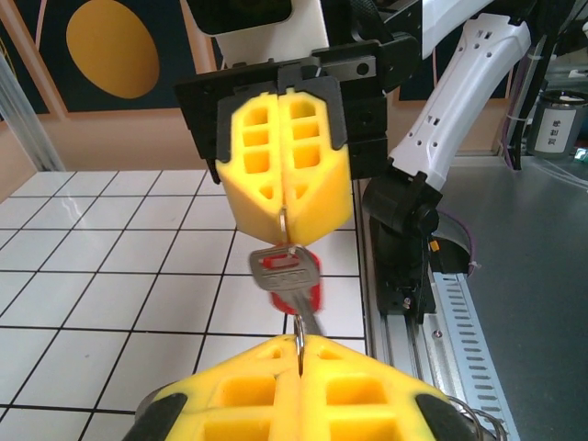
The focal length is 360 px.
Find the depth of the spot at pixel [220, 154]. Use centimetres. Digits only. -> 14.1
Depth to the spot at pixel [518, 382], please. Use centimetres. Digits only. -> 38.6
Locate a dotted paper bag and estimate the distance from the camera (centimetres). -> No dotted paper bag in view
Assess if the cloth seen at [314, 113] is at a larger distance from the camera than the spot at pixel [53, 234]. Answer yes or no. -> Not in view
